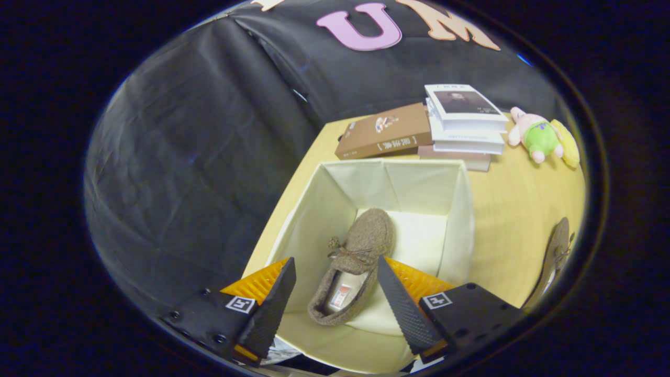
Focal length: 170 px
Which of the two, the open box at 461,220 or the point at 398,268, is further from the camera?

Between the open box at 461,220 and the point at 398,268, the one lying at greater depth is the open box at 461,220.

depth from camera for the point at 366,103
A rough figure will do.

The image puts the point at 366,103 at a depth of 69 cm.

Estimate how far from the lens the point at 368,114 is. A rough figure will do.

From the viewpoint of this photo, the point at 368,114 is 74 cm away.

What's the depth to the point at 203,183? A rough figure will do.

The image puts the point at 203,183 at a depth of 46 cm.

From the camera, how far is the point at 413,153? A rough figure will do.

The range from the camera to the point at 413,153 is 39 cm.

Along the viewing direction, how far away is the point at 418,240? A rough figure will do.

The point at 418,240 lies at roughly 27 cm from the camera.

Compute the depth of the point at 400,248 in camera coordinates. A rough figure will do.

The point at 400,248 is at a depth of 27 cm.

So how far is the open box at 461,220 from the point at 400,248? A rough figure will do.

A string stretched from the open box at 461,220 to the point at 400,248 would measure 15 cm.

